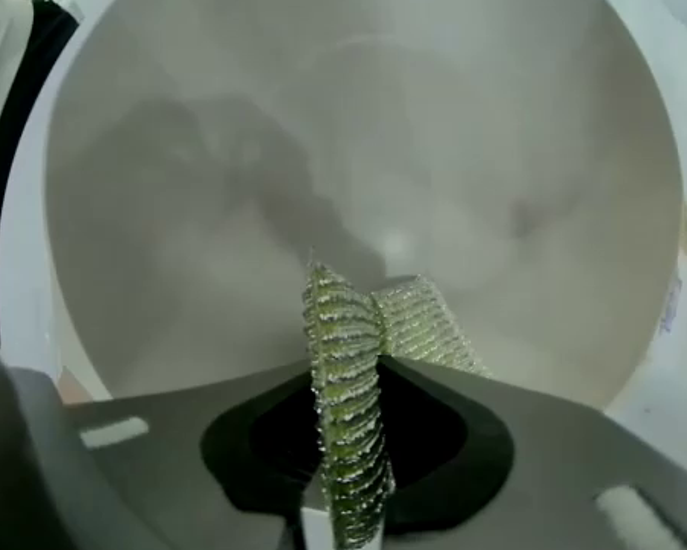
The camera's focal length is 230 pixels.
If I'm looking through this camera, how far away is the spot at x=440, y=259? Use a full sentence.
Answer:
The depth of the spot at x=440, y=259 is 13.1 cm.
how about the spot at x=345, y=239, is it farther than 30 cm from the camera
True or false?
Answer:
false
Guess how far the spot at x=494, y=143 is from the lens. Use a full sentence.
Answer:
In this image, the depth of the spot at x=494, y=143 is roughly 11.3 cm.
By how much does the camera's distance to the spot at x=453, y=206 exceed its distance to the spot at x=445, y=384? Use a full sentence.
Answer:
Taking the spot at x=445, y=384 as the reference, the spot at x=453, y=206 is farther away by 5.1 cm.
